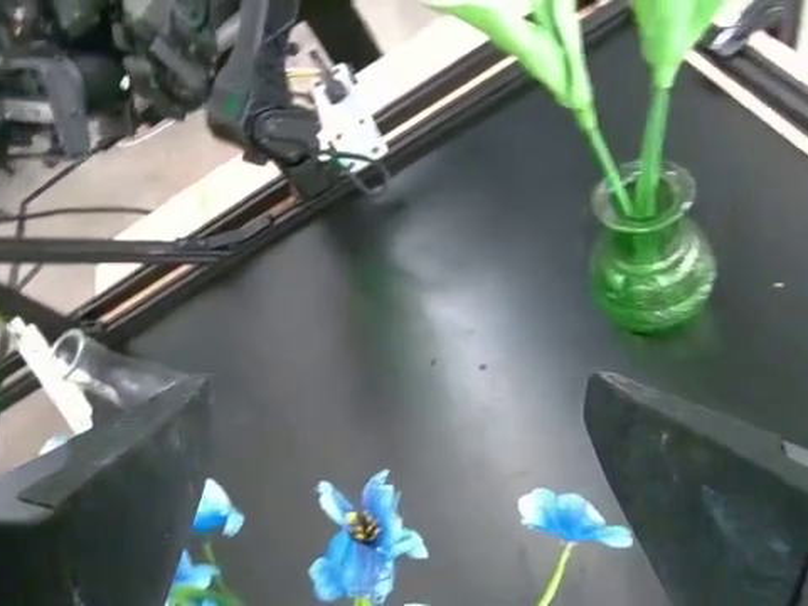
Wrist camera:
Query: lateral/vertical alignment correction for the green flower stem located at (561,571)
Give it in m.
Result: right 0.119 / down 0.229
Query: Which side of the fingers is the green vase on, and how far over? Give it in m.
Result: right 0.165
Query: The green flower stem located at (561,571) — how far ahead of the fingertips along the approach axis? Give it in m. Digits only.
Result: 0.172
Query: how far in front of the tool tip is the green vase, along the approach
Give it in m. Digits only.
Result: 0.223
